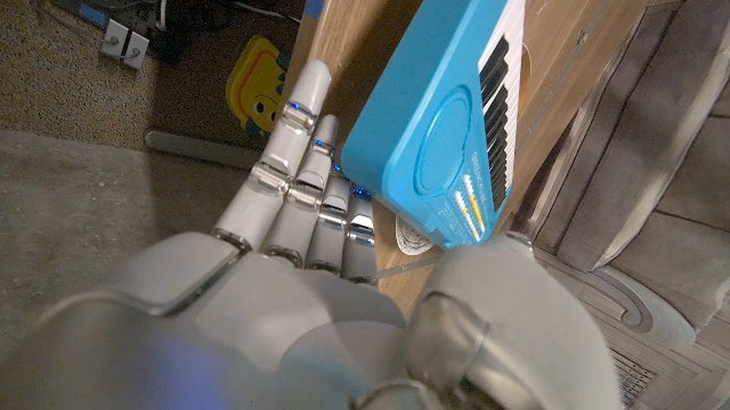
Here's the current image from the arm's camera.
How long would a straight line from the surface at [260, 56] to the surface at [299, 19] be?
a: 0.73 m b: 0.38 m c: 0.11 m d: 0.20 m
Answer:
d: 0.20 m
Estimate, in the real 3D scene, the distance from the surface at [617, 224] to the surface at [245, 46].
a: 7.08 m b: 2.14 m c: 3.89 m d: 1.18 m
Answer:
d: 1.18 m
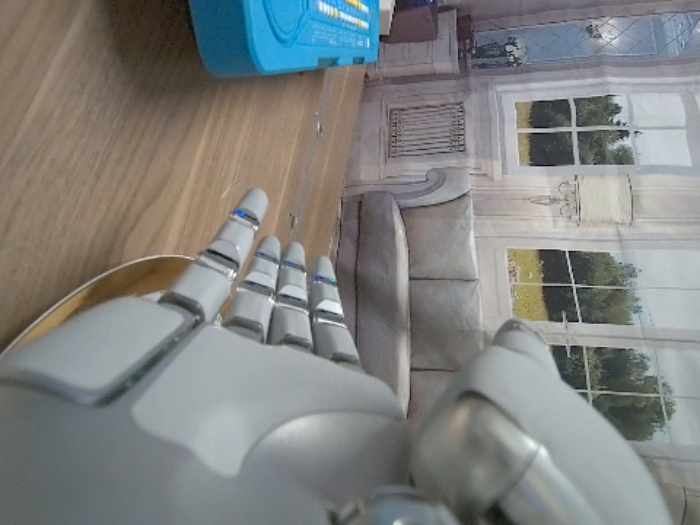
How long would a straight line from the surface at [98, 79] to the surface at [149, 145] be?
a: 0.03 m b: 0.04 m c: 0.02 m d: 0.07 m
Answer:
b: 0.04 m
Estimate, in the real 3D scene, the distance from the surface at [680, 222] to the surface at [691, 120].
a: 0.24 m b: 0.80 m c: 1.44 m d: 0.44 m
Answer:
a: 0.24 m
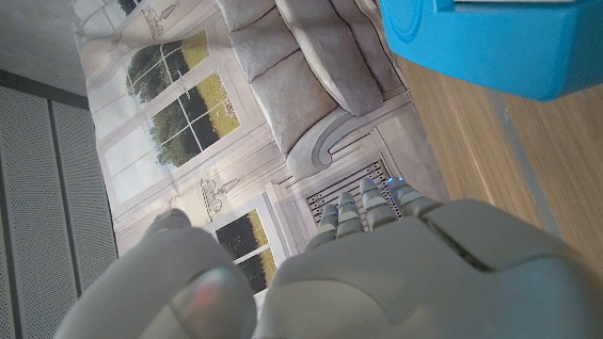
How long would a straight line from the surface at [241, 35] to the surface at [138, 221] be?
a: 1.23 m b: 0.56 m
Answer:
b: 0.56 m
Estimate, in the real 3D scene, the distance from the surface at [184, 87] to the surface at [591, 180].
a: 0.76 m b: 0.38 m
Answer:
a: 0.76 m
